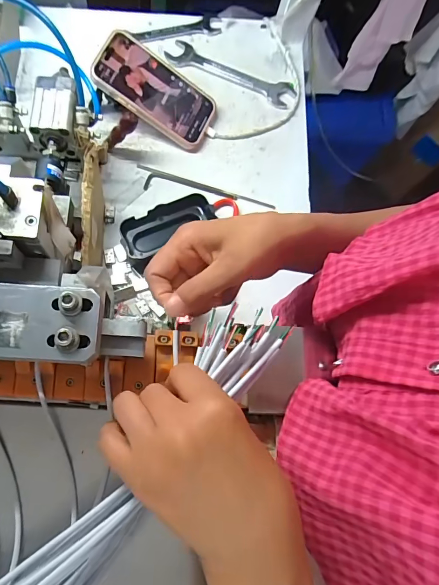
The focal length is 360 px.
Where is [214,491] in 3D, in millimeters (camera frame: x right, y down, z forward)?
(-4, 92, 159)

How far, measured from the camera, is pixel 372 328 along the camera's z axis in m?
0.251

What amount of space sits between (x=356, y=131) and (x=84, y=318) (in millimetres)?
1014

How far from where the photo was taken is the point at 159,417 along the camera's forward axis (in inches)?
7.01

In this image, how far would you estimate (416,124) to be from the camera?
1024 mm

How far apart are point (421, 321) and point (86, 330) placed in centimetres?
19.4

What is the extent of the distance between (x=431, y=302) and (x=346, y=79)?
2.888 ft

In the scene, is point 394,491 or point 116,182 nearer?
point 394,491

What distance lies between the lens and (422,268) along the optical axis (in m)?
0.224

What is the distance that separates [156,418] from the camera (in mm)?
178

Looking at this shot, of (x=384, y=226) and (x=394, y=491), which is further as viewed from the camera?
(x=384, y=226)

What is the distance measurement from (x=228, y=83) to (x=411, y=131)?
703mm

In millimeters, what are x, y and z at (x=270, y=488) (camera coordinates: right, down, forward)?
(21, 92, 166)

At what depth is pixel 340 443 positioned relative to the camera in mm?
221

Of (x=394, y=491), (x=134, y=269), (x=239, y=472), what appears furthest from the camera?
(x=134, y=269)

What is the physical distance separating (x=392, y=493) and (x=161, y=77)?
48.0cm

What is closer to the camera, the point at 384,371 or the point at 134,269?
the point at 384,371

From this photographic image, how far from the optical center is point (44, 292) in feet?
0.600

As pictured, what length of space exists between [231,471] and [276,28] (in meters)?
0.587

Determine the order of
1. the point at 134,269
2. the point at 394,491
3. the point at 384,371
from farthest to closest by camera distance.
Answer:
the point at 134,269 > the point at 384,371 > the point at 394,491

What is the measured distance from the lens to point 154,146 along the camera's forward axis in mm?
471

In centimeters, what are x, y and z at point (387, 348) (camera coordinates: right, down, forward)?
(9.7, 3.6, 23.8)

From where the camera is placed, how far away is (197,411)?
0.173m
